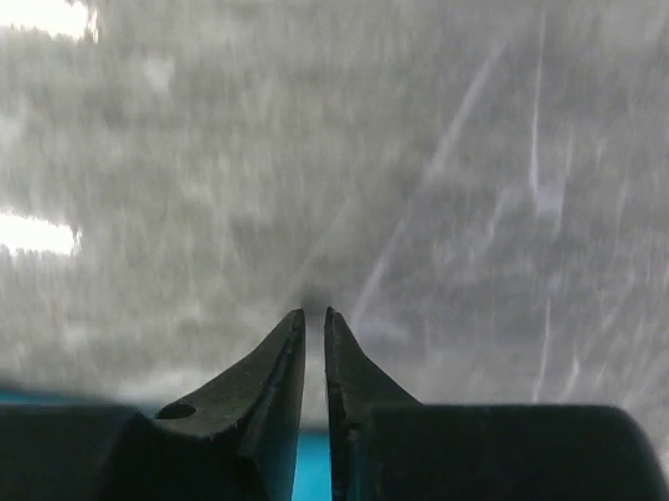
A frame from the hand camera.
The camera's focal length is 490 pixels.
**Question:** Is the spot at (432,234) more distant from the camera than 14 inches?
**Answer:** no

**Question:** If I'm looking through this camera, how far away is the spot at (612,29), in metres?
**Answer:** Roughly 0.137 metres.

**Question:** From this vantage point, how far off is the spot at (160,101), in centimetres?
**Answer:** Around 12.2 centimetres.

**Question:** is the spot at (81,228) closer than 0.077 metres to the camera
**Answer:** no

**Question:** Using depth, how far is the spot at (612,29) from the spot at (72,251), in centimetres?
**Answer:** Estimated: 16.2 centimetres.

